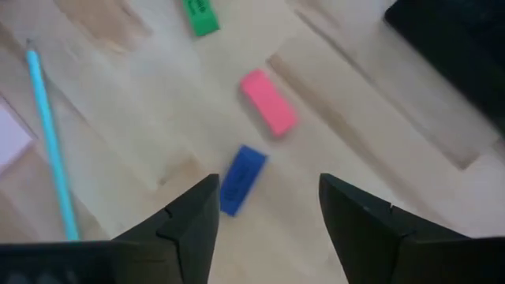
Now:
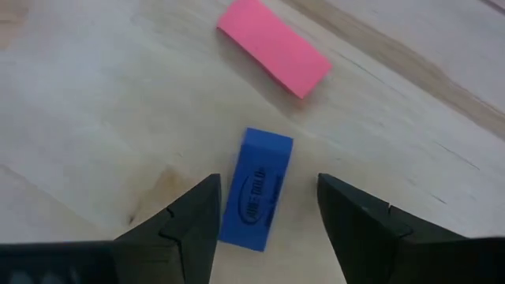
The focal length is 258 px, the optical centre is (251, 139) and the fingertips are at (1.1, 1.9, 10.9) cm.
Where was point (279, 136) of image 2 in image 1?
[260, 152]
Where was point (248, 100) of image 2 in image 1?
[245, 128]
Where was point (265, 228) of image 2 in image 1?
[239, 204]
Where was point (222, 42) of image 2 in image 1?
[240, 92]
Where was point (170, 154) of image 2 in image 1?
[194, 147]
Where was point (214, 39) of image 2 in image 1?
[236, 90]
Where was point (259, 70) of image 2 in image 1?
[257, 113]
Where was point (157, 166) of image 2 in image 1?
[184, 153]
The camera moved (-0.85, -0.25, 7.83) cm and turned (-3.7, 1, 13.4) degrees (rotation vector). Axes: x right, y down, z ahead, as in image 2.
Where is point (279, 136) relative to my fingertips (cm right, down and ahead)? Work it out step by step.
Match in image 1: (260, 152)
Lens distortion: small
Without the rotation = (260, 152) rotated by (3.7, -1, -13.4) degrees = (256, 134)
Disparity in x = 256 − 279 = -23 px
Pixels from centre = 256 − 251 = 5 px
Depth = (focal length × move right − pixels from centre × move ahead) ÷ disparity = (258 × (-0.85) − 5 × 7.83) ÷ (-23) = (-219.3 − 39.15) ÷ (-23) = -258.45 ÷ (-23) = 11.2 cm
Right of the camera = (x − centre x) × depth ÷ focal length = (279 − 251) × 11.2 ÷ 258 = 1.2 cm
Down from the camera = (y − centre y) × depth ÷ focal length = (136 − 139) × 11.2 ÷ 258 = -0.1 cm
Offset = (right, down, depth) − fingertips = (1.2, -0.1, 11.2) − (1.1, 1.9, 10.9) = (0.1, -2.0, 0.3) cm
Between the fingers? maybe
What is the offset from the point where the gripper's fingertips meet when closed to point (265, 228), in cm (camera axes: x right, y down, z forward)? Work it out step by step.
Match in image 1: (239, 204)
Lens distortion: small
Without the rotation = (239, 204) rotated by (3.7, -1, -13.4) degrees = (248, 188)
Disparity in y = 188 − 228 = -40 px
Pixels from centre = 188 − 139 = 49 px
Depth = (focal length × move down − pixels from centre × move ahead) ÷ disparity = (258 × (-0.25) − 49 × 7.83) ÷ (-40) = (-64.5 − 383.67) ÷ (-40) = -448.17 ÷ (-40) = 11.2 cm
Right of the camera = (x − centre x) × depth ÷ focal length = (265 − 251) × 11.2 ÷ 258 = 0.6 cm
Down from the camera = (y − centre y) × depth ÷ focal length = (228 − 139) × 11.2 ÷ 258 = 3.9 cm
Offset = (right, down, depth) − fingertips = (0.6, 3.9, 11.2) − (1.1, 1.9, 10.9) = (-0.5, 2.0, 0.3) cm
Between the fingers? no
